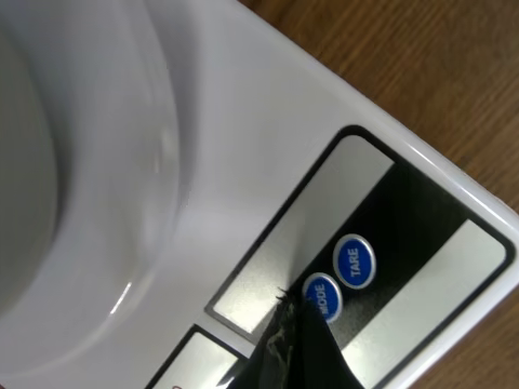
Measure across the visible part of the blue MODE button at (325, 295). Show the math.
True span ≈ 1.4 cm
Edge pixels: (310, 276), (341, 314)
Span in pixels = √((341 - 310)² + (314 - 276)²) = 49 px
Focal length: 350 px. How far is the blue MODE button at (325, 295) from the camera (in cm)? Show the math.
Depth = focal length × true span / span in pixels = 350 × 1.4 / 49 = 10.0 cm
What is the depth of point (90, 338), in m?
0.102
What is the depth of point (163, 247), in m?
0.097
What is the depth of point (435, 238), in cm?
8.9
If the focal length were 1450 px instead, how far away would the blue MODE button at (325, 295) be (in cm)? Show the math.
Depth = focal length × true span / span in pixels = 1450 × 1.4 / 49 = 41.4 cm
